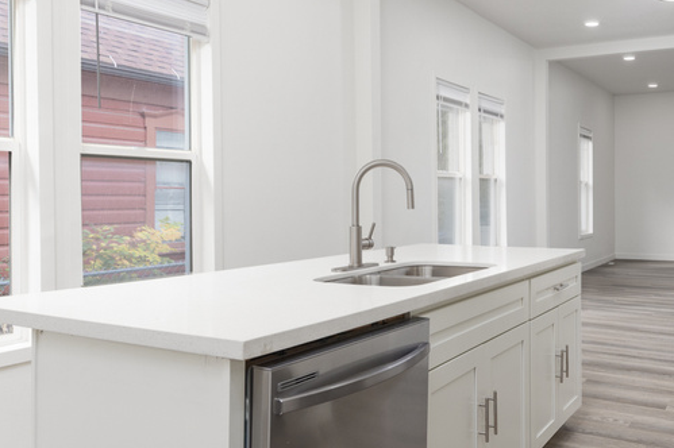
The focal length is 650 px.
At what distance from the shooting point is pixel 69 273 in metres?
2.94

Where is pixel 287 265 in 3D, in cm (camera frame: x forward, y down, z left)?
(258, 15, 17)

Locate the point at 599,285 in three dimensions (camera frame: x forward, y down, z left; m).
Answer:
(7.57, 0.76, -3.23)

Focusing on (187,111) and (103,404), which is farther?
(187,111)

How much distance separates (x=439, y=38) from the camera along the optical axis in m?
5.53

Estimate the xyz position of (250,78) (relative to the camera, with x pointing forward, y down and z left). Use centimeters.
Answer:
(372, -81, 45)

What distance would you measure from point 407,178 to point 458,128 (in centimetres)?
398

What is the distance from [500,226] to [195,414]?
5720 millimetres

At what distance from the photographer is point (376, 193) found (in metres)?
4.54

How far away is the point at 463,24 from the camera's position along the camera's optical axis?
19.4ft

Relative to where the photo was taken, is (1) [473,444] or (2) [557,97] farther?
(2) [557,97]

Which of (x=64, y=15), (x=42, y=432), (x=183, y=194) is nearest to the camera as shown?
(x=42, y=432)

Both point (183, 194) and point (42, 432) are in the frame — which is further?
point (183, 194)

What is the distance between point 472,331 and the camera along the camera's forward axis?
2032 mm

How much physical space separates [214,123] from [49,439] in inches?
83.1

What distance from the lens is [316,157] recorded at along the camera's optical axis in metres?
4.19

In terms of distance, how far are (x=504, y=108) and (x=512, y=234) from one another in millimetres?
1363

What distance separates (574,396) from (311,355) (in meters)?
2.11

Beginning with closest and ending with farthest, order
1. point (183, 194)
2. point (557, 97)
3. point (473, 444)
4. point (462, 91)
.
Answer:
point (473, 444) → point (183, 194) → point (462, 91) → point (557, 97)

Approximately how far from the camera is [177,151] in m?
3.43

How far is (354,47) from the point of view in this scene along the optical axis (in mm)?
4485

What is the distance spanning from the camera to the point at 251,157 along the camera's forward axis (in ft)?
12.3

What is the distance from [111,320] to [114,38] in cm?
201
